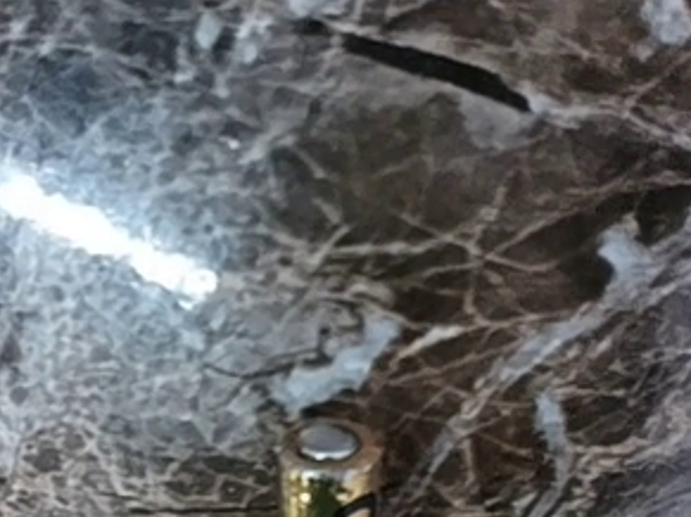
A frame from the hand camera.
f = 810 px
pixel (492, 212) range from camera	7.4 cm
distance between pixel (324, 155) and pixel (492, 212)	1.6 cm
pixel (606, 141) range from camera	7.1 cm
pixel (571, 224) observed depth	7.4 cm
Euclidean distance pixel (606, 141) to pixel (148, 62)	4.3 cm
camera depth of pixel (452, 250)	7.6 cm
